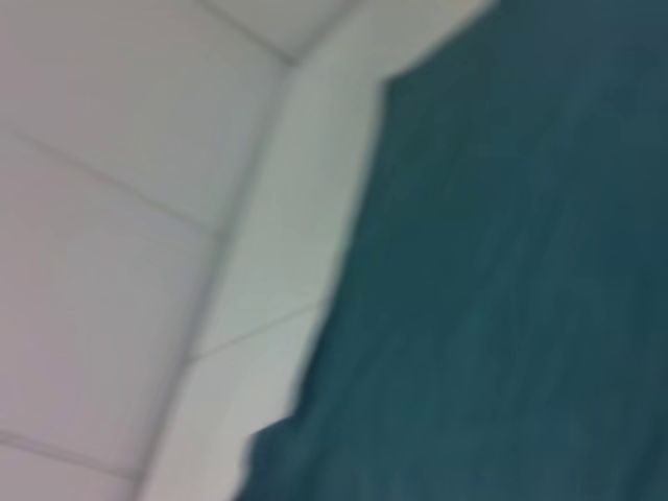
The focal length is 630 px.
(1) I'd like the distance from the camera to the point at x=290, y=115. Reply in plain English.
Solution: The estimated depth of the point at x=290, y=115 from the camera is 116.5 centimeters.
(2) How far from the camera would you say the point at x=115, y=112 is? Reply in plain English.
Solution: Seen from the camera, the point at x=115, y=112 lies at a depth of 98.0 centimeters.
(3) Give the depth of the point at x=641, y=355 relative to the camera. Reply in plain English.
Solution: The point at x=641, y=355 is at a depth of 33.7 centimeters.
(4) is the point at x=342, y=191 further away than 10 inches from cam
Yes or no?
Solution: Yes
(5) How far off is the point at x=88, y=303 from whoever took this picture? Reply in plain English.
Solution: From the viewpoint of this photo, the point at x=88, y=303 is 89.7 centimeters away.
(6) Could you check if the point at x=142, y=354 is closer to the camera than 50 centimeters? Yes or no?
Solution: No
